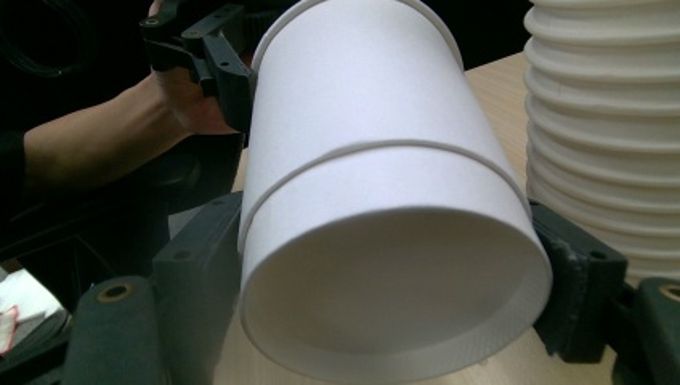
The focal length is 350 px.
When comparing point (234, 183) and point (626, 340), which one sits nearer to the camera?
point (626, 340)

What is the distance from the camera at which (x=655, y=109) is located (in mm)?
109

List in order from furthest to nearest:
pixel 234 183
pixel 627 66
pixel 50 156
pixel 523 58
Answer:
pixel 523 58
pixel 234 183
pixel 50 156
pixel 627 66

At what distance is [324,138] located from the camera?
0.202 feet

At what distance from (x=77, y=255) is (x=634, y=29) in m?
1.42

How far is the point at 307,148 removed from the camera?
6.2cm

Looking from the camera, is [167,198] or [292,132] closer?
[292,132]

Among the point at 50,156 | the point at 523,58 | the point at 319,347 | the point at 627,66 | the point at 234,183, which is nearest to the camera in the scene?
the point at 319,347

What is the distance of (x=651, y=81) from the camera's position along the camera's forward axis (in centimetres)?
10.5

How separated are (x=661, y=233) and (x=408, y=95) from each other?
13.0cm

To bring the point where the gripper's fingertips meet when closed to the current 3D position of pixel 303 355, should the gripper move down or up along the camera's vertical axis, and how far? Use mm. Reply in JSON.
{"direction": "down", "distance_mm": 31}

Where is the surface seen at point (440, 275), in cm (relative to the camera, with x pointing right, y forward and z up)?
(1.9, 6.7, -1.6)

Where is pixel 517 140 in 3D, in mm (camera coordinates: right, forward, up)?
(173, 337, 50)

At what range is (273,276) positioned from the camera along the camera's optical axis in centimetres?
6.2

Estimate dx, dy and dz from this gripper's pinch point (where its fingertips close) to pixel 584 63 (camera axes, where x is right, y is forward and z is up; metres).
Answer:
(0.073, 0.003, 0.050)

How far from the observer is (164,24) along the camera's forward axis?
0.471ft

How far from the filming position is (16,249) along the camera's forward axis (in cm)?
38.0

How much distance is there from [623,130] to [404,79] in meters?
0.10

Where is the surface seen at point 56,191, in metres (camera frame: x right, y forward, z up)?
(-0.292, 0.358, 0.000)

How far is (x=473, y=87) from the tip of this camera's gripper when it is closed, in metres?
0.42

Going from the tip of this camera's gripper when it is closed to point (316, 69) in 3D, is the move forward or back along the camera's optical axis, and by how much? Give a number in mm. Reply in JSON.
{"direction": "back", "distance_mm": 37}

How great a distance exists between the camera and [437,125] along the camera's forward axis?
6.3 centimetres

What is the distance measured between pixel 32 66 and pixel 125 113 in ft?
3.27

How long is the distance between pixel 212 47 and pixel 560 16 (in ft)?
0.40

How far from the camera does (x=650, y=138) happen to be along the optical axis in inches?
4.55

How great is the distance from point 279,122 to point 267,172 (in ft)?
0.04

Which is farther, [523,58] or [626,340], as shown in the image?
[523,58]
